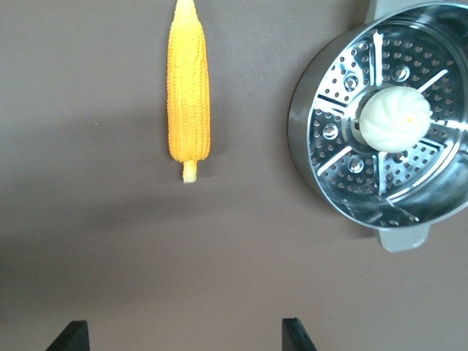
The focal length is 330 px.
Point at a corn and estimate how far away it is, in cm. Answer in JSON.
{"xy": [187, 80], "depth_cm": 36.3}
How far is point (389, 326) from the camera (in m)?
0.530
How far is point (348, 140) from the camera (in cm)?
42.2
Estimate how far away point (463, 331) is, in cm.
53.9
